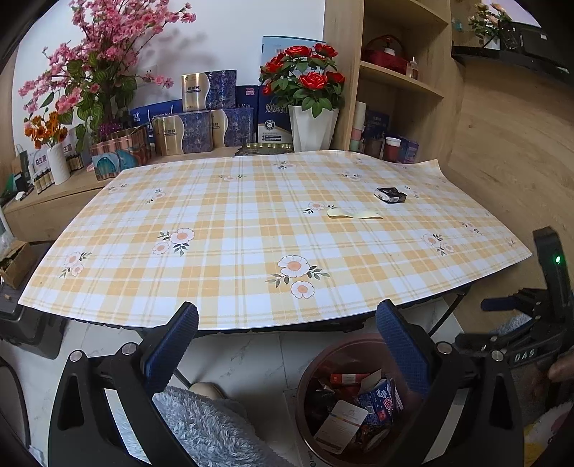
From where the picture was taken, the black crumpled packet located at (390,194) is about 443 mm away.
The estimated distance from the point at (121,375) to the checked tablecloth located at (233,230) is 290 mm.
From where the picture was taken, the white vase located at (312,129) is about 669 mm away.
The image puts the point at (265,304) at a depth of 228 mm.
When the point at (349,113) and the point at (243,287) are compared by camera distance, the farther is the point at (349,113).
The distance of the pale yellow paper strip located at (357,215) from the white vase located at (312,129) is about 424 mm.
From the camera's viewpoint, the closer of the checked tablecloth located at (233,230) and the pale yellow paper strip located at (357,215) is the checked tablecloth.
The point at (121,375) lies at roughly 47 mm from the camera.
